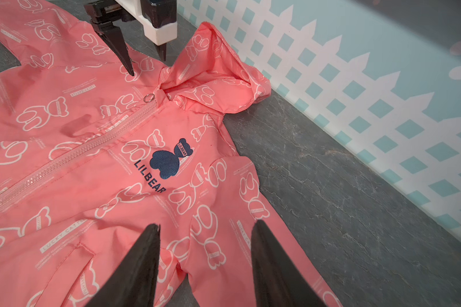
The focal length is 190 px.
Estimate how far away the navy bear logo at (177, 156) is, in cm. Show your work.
Physical size ≈ 6.5 cm
Edges: (154, 168), (192, 149)
Apparent size = √((192 − 154)² + (168 − 149)²) = 42 px
Distance = focal length × physical size / apparent size = 190 × 6.5 / 42 = 29.4 cm
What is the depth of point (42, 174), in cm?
24.6
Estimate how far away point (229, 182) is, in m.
0.28
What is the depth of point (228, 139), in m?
0.36
